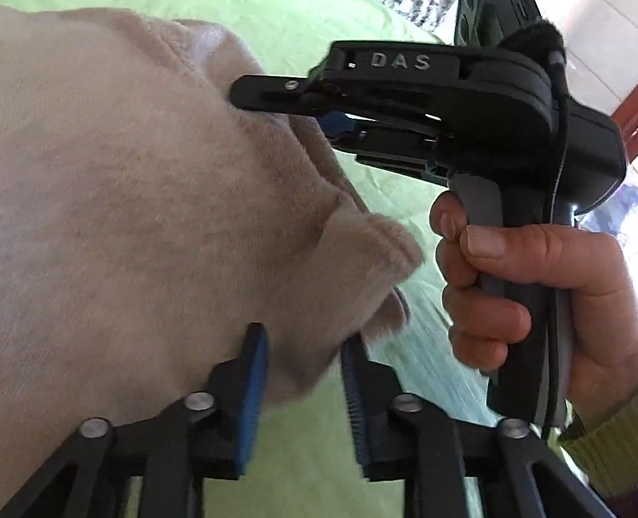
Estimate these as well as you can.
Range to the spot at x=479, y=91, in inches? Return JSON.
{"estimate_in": 3.5}
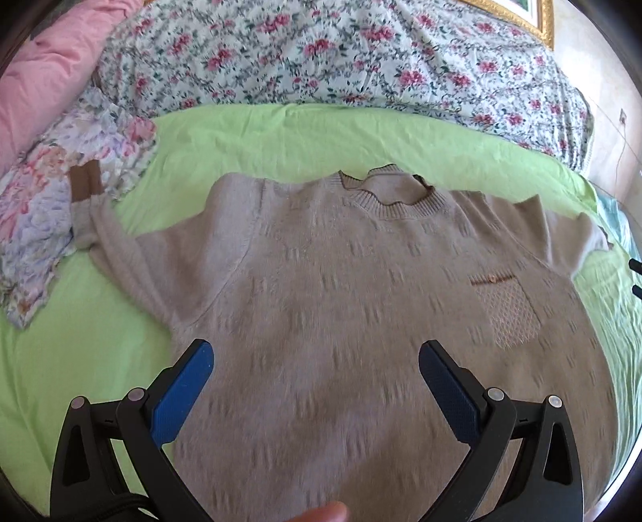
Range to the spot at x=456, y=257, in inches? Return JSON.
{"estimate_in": 10.0}
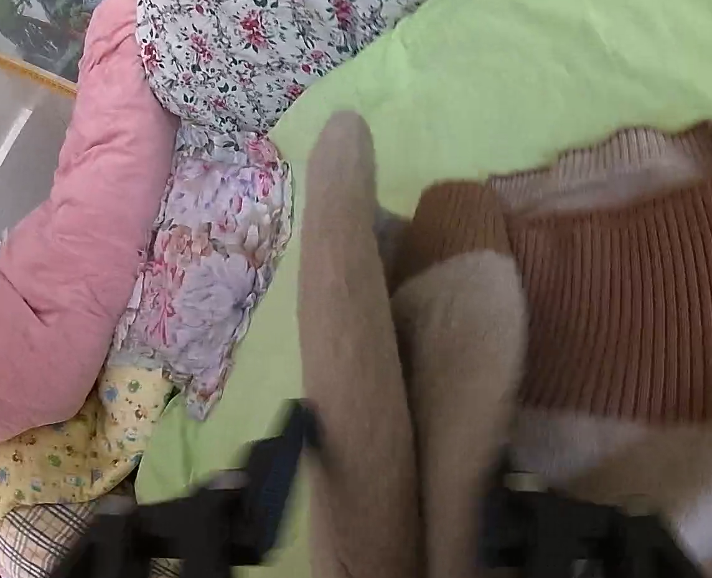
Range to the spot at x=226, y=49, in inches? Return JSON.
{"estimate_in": 14.5}
